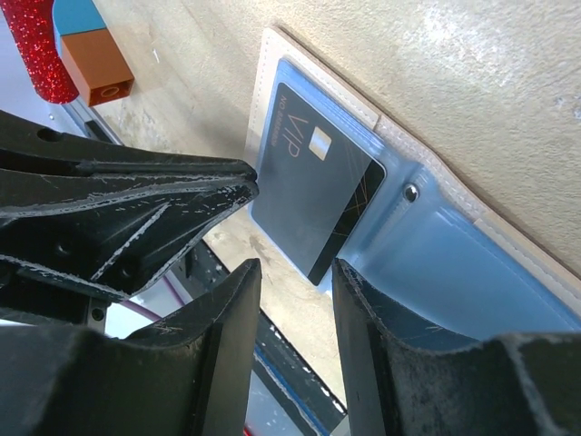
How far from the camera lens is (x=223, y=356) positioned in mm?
79

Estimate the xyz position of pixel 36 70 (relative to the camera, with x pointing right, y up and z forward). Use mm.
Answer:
(-235, 138, 318)

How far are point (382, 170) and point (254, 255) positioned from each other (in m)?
0.147

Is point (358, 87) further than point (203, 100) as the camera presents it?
No

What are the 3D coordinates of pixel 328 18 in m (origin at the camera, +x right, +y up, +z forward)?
(0.010, 0.066, 0.114)

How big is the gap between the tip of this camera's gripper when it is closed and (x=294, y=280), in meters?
0.071

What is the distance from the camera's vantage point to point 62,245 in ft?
0.467

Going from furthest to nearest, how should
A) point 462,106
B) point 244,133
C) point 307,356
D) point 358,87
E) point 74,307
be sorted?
point 307,356 > point 244,133 > point 74,307 > point 358,87 > point 462,106

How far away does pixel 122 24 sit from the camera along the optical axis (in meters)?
0.229

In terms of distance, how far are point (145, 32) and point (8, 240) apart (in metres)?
0.147

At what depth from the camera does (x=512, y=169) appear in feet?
0.310

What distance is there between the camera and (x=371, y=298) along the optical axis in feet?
0.320

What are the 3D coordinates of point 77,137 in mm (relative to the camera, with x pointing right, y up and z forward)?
(-88, 34, 141)

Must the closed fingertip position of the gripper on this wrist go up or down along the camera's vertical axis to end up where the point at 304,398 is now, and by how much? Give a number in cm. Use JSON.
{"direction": "down", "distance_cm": 12.8}

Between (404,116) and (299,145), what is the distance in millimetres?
43

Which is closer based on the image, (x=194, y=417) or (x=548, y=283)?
(x=194, y=417)

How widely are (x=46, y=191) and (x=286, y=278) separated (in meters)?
0.139

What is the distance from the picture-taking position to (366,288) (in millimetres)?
106

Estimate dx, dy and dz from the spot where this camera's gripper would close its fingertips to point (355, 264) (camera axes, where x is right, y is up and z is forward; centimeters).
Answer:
(2.6, 0.1, 0.1)

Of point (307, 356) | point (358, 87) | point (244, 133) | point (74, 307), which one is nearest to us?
point (358, 87)

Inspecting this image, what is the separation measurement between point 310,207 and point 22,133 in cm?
11.3

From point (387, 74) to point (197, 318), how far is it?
88 mm

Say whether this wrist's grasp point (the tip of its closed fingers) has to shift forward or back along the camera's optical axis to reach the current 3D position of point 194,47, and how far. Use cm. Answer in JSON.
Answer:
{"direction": "forward", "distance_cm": 3.0}

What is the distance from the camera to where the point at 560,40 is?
75 mm

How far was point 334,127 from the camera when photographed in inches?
4.79

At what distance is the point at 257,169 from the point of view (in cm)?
17.3

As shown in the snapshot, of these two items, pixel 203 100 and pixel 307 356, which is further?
pixel 307 356
